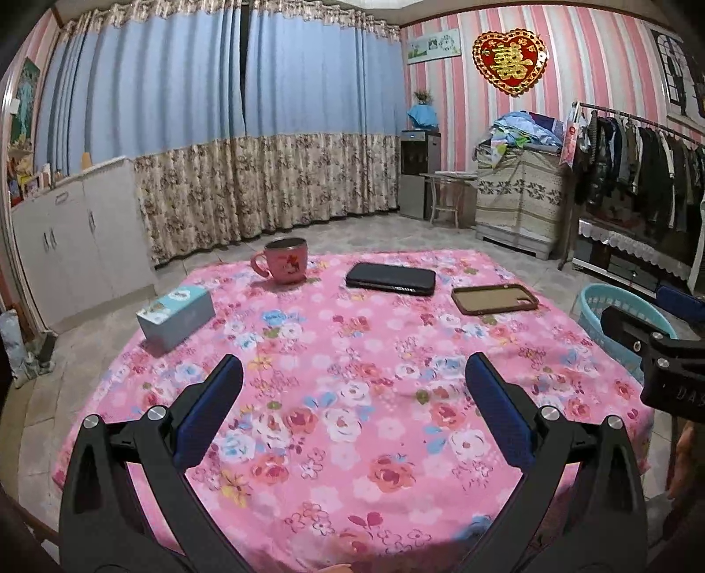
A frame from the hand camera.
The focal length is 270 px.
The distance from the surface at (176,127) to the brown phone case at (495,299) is 238.6cm.
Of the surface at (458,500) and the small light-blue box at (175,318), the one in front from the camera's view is the surface at (458,500).
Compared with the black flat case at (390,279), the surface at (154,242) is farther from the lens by 130.9cm.
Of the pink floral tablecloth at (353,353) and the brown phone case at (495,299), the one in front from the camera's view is the pink floral tablecloth.
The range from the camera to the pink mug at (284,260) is 45.5cm.
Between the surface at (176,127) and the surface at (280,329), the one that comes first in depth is the surface at (280,329).
